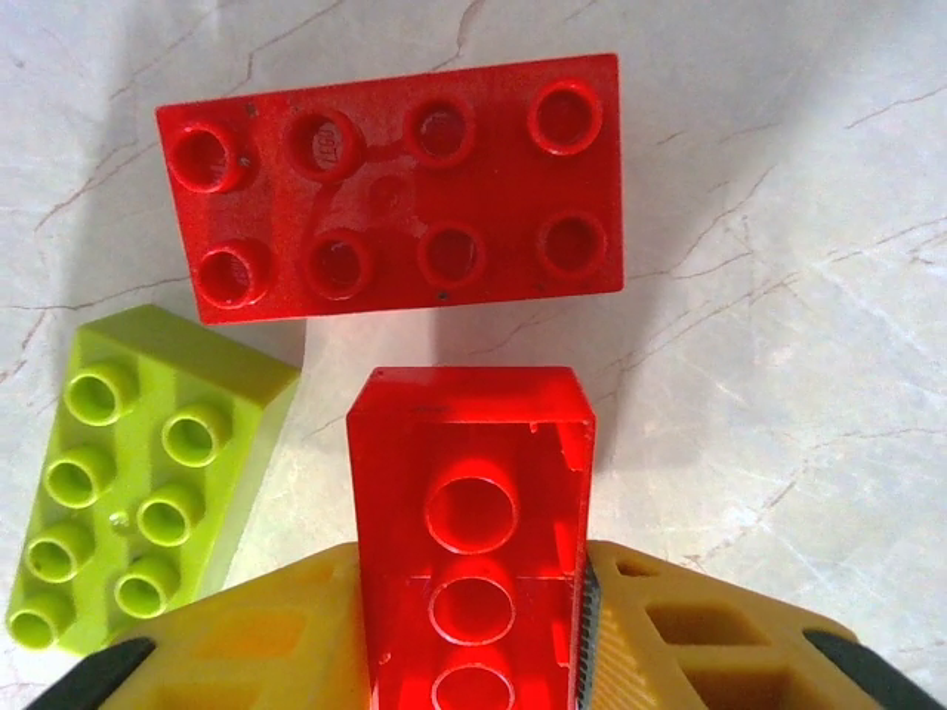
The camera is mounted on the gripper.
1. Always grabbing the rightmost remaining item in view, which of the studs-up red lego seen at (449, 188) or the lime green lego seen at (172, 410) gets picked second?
The lime green lego.
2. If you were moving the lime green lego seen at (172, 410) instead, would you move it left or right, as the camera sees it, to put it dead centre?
Right.
